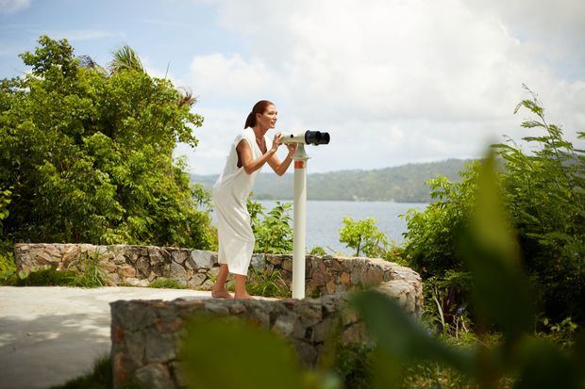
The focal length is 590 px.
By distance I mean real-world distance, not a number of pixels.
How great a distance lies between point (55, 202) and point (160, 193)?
7.29ft

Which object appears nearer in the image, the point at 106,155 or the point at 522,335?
the point at 522,335

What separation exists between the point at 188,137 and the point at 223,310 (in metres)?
8.76

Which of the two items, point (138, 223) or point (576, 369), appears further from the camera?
point (138, 223)

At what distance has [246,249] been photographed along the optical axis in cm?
548

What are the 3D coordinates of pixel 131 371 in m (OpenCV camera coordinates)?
(-0.97, 1.07, 3.54)

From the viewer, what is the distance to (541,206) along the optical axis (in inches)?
237

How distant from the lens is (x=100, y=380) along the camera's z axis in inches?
144

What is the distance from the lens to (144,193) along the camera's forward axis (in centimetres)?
1080

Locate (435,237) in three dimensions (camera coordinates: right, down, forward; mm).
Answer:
(1775, 539, 7301)

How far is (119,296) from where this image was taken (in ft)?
21.5

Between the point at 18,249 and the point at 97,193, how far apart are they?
2370mm

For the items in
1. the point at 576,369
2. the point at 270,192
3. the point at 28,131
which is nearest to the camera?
the point at 576,369

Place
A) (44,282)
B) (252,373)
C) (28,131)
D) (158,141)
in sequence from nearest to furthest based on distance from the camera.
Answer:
(252,373) → (44,282) → (28,131) → (158,141)

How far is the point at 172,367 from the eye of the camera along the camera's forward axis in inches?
138

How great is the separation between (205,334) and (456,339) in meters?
5.27

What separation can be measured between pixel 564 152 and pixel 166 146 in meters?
8.27

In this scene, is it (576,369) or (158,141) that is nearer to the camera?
(576,369)

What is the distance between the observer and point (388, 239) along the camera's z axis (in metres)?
8.85

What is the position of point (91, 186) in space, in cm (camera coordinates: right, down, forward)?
(-342, -13, 998)

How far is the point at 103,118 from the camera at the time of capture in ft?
37.2

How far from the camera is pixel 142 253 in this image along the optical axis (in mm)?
7801

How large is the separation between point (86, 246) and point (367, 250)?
4.03 meters
